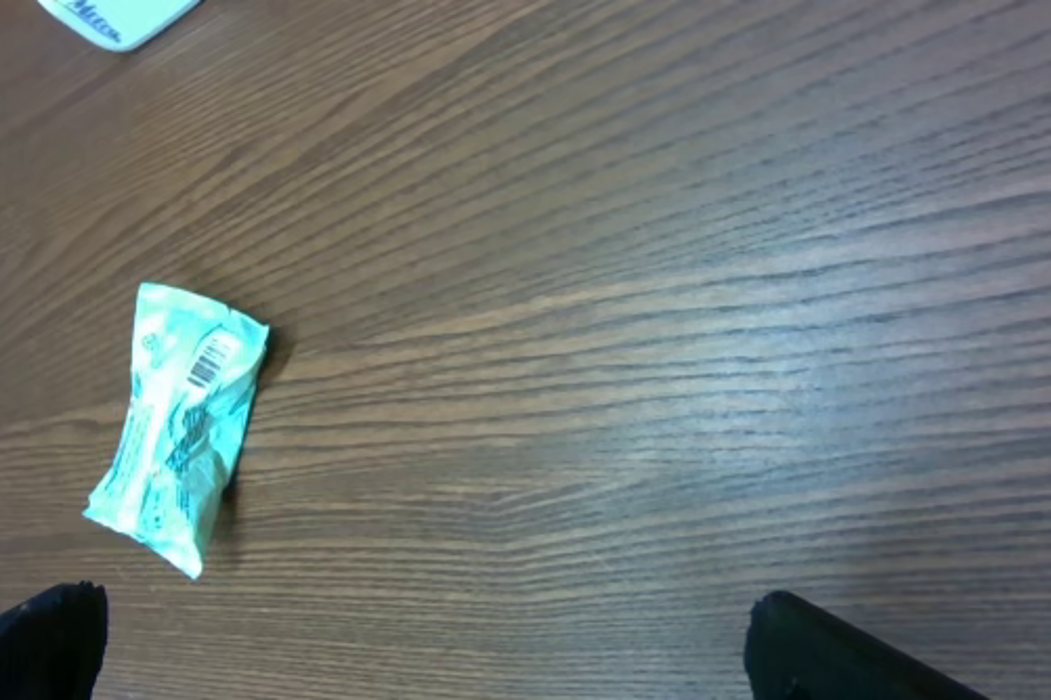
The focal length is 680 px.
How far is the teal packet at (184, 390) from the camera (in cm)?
31.7
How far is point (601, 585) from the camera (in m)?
0.246
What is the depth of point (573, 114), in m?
0.266
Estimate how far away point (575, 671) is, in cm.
24.8
